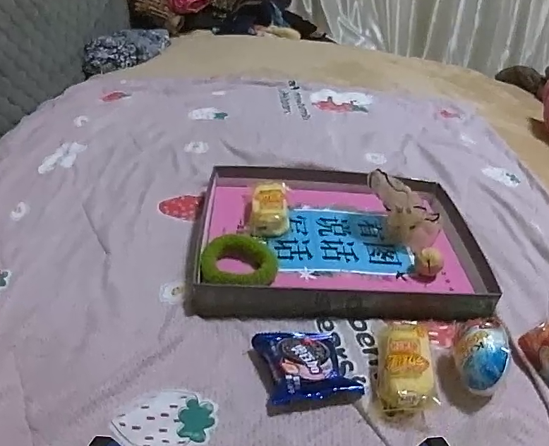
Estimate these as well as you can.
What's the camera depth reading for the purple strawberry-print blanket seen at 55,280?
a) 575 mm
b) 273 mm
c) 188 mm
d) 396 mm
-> d)
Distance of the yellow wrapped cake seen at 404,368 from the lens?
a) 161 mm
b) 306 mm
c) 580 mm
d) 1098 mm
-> b)
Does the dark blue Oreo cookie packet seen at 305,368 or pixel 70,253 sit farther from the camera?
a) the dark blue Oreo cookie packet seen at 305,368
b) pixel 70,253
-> b)
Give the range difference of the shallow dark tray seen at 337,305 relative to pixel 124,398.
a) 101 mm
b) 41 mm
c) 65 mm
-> a)
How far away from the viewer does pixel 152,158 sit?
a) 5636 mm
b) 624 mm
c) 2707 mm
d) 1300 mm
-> b)
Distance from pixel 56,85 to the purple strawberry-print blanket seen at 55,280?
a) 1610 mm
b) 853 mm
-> b)
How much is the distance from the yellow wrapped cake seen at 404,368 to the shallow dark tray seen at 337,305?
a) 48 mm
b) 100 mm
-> b)
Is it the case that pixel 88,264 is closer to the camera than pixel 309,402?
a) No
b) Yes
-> a)
